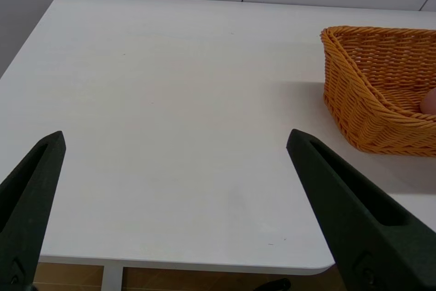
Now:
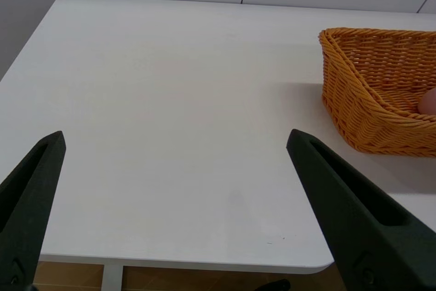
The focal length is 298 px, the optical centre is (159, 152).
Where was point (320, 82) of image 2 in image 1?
[321, 81]
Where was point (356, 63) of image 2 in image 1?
[358, 62]
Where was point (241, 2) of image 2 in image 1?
[242, 0]
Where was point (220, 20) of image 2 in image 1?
[220, 18]
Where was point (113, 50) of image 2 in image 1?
[113, 48]
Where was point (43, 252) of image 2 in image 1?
[43, 253]
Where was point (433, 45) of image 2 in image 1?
[435, 44]
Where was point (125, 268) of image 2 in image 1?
[125, 268]
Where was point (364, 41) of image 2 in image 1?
[366, 40]
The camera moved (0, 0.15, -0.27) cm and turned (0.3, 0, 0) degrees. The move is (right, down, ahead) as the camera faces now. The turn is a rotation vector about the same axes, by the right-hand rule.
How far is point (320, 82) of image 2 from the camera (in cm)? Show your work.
Match in image 1: (321, 81)
Lens distortion: small
With the camera's turn undone = (321, 81) rotated by (-0.3, 0, 0) degrees = (321, 83)
Disparity in x = 321 − 320 = 1 px, too small to triangulate
Estimated depth ≈ 48.4 cm
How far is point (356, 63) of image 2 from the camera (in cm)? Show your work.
Match in image 1: (358, 62)
Lens distortion: small
With the camera's turn undone = (358, 62) rotated by (-0.3, 0, 0) degrees = (358, 64)
Disparity in x = 358 − 356 = 2 px, too small to triangulate
Estimated depth ≈ 44.3 cm
